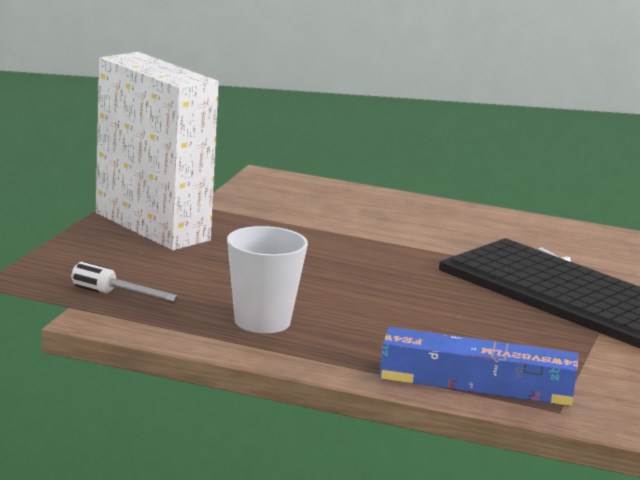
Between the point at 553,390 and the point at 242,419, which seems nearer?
the point at 553,390

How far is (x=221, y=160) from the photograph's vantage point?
448.6 cm

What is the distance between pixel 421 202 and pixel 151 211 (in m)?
0.40

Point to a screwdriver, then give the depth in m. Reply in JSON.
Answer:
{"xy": [108, 281], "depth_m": 1.775}

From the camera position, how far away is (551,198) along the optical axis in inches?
172.42

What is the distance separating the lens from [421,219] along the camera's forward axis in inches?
82.33

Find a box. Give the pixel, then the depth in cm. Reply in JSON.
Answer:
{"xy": [479, 366], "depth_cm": 160.6}

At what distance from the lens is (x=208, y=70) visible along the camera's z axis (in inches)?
204.68

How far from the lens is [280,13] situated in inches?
202.08

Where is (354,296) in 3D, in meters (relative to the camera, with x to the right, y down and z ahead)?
(0.039, 0.064, 1.830)

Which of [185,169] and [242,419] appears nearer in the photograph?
[185,169]

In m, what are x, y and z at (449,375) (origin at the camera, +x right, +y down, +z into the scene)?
(0.130, 0.136, 1.616)

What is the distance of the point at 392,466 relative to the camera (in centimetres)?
289.9

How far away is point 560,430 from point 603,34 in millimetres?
3764

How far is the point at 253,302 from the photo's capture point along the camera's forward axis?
1.70m

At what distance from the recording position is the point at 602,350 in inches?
68.47

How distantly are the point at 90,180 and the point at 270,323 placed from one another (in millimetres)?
2608

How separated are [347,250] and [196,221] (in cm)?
18.8

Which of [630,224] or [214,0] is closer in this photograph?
[630,224]
